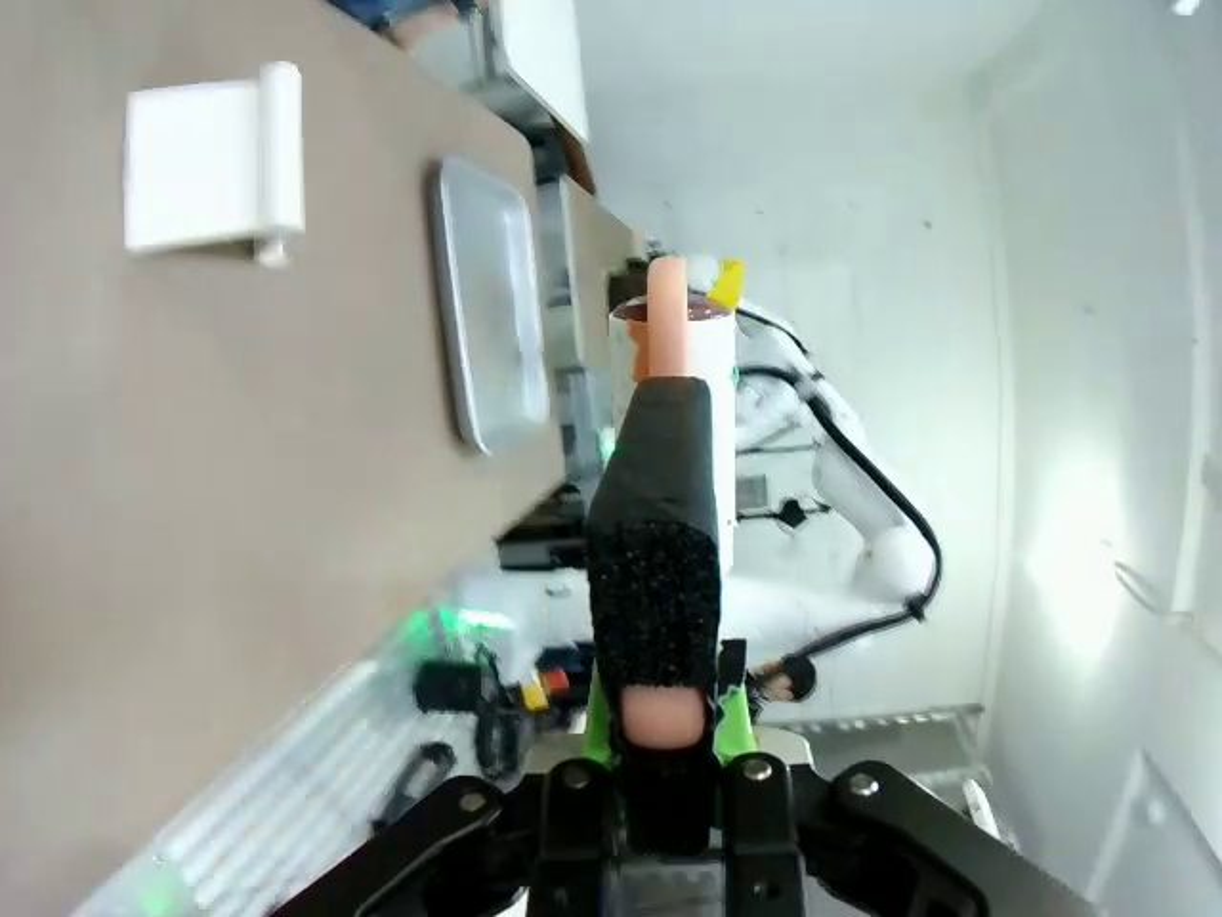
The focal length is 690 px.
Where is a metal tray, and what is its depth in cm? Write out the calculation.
Location: (482, 214)
Edge pixels: (477, 168), (505, 445)
Apparent size = √((505 - 477)² + (445 - 168)²) = 278 px
Actual size ≈ 36.4 cm
Depth = focal length · actual size / apparent size = 690 · 36.4 / 278 = 90.3 cm
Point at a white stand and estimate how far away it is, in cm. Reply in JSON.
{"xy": [214, 148], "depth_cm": 33.8}
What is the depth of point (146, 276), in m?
0.34
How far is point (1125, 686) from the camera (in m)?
2.27
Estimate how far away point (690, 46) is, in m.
3.14
